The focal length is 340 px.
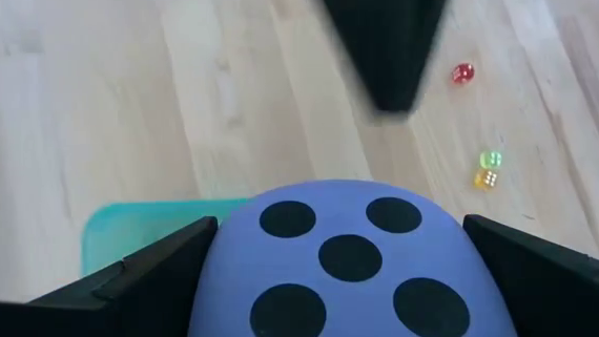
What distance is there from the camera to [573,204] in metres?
0.30

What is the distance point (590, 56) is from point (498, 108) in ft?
0.41

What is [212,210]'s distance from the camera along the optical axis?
26.0cm

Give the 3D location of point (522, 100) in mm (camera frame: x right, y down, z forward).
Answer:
(213, -65, 315)

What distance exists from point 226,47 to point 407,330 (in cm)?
27.3

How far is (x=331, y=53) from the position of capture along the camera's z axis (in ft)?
0.99

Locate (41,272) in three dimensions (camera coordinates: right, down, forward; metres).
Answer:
(-0.181, 0.073, 0.242)

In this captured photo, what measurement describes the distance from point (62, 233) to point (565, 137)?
437 millimetres

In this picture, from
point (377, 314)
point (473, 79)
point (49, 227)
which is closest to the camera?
point (377, 314)

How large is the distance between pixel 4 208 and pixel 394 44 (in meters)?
0.29

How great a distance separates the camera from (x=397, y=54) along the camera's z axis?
0.08 m

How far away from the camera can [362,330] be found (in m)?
0.07

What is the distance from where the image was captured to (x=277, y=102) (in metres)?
0.29

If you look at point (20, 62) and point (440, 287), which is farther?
point (20, 62)

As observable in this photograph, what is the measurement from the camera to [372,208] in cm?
9.3

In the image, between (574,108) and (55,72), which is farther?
(574,108)

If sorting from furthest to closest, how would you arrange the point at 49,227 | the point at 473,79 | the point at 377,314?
the point at 473,79, the point at 49,227, the point at 377,314

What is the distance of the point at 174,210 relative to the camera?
0.846 feet

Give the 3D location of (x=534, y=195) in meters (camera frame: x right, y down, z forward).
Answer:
(0.213, 0.025, 0.299)

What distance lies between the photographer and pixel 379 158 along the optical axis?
0.945 ft

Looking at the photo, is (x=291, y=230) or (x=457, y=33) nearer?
(x=291, y=230)

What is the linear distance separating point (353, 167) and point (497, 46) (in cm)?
19.2

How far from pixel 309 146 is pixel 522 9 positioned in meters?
0.27
